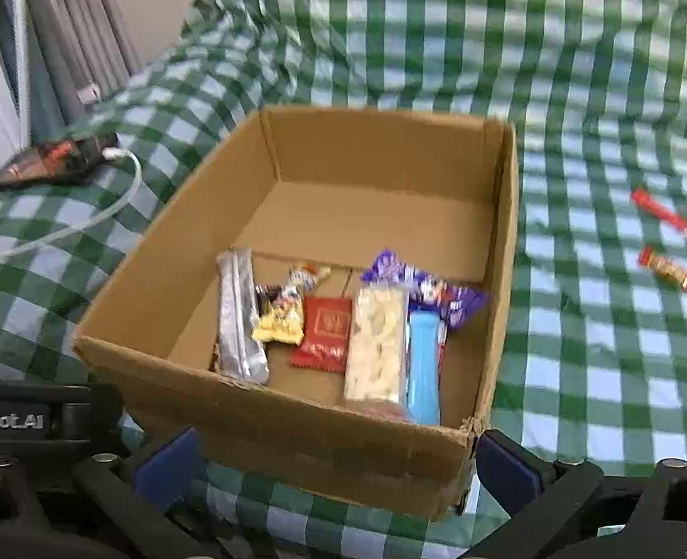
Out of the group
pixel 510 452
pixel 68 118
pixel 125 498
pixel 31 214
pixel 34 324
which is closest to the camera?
pixel 125 498

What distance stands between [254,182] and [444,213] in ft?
0.71

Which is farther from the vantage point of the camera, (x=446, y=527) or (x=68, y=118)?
(x=68, y=118)

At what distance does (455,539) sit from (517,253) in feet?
1.01

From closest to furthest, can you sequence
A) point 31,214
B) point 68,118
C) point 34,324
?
point 34,324
point 31,214
point 68,118

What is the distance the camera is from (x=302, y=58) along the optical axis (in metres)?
0.70

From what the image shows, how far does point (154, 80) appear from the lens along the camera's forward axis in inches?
22.36

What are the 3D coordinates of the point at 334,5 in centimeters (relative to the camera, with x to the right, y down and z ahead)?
(-1.3, -43.9, 66.1)

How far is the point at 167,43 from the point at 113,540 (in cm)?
118.6

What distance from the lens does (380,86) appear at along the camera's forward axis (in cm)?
71.7

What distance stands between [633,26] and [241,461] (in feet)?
2.51

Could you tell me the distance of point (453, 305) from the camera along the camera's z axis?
37.2 centimetres

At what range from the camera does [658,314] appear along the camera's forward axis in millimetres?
398

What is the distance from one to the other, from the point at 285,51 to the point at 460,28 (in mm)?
276

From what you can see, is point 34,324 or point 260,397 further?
point 34,324

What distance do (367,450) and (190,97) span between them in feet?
1.66

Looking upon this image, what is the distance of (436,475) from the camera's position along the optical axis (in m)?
0.25

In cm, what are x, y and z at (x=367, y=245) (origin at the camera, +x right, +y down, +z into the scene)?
(2.4, -3.5, 47.7)

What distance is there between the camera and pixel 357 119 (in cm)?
48.8

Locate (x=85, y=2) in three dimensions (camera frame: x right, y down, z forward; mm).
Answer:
(-577, -645, 812)

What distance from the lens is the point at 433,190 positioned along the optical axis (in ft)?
1.71

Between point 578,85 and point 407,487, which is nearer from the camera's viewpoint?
point 407,487

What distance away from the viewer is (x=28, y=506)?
0.205 ft
